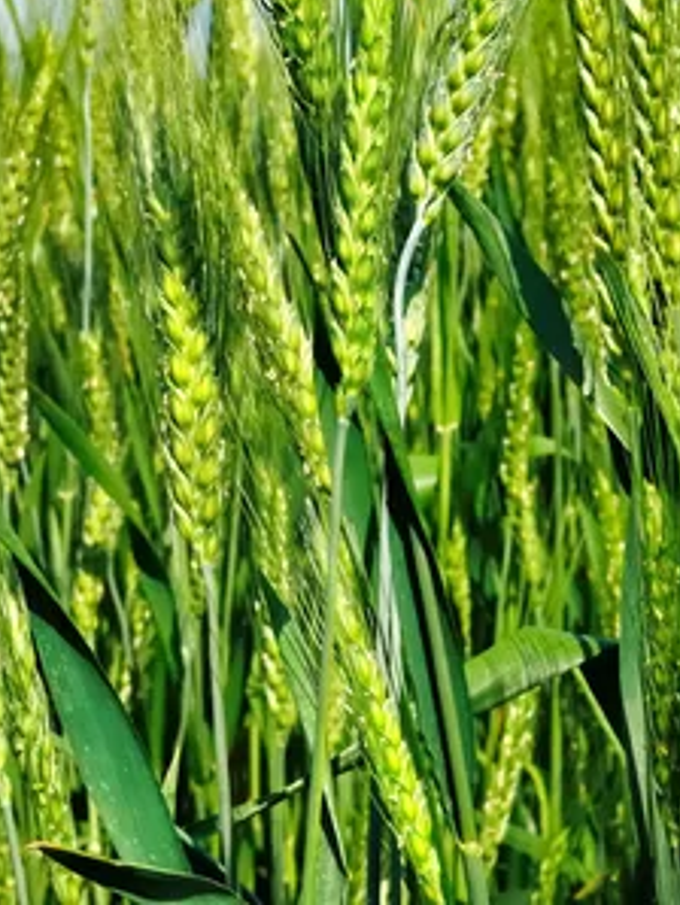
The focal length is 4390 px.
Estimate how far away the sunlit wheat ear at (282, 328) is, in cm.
101.5
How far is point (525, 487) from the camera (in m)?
1.440
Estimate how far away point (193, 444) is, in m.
1.044
